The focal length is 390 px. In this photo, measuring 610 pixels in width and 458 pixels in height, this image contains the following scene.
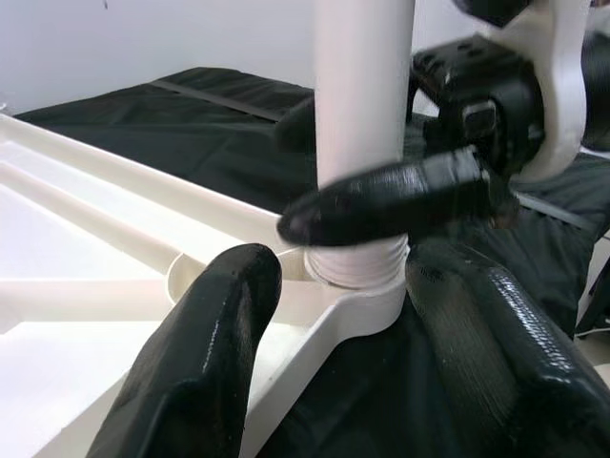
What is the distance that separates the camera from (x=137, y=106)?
0.46 m

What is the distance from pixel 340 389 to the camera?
0.574 feet

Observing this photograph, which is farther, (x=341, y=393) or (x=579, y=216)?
(x=579, y=216)

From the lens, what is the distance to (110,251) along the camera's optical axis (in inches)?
9.31

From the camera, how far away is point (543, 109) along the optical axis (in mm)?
137

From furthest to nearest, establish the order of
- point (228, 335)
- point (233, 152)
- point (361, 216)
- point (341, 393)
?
1. point (233, 152)
2. point (341, 393)
3. point (361, 216)
4. point (228, 335)

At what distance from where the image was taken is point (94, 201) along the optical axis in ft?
0.88

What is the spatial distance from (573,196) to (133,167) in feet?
1.07

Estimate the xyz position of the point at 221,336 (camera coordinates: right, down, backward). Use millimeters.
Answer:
(-14, 18, -63)

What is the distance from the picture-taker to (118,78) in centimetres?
49.6

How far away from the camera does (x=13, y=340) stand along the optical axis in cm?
18.9

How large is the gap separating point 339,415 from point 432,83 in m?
0.14

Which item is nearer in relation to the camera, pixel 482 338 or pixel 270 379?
pixel 482 338

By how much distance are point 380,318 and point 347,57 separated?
116 millimetres

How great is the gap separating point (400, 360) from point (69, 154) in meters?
0.29

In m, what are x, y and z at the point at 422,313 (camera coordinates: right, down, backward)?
(0.029, 0.022, -0.097)

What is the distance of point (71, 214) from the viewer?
26.5 cm

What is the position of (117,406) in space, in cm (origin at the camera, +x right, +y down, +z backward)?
(-3.0, 2.9, -6.1)

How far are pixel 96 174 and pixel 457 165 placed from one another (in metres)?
0.27

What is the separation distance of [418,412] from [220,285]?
0.432ft

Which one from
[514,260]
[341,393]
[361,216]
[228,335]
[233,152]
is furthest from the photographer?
[233,152]

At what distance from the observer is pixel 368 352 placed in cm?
19.0

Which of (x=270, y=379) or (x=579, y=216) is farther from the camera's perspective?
(x=579, y=216)
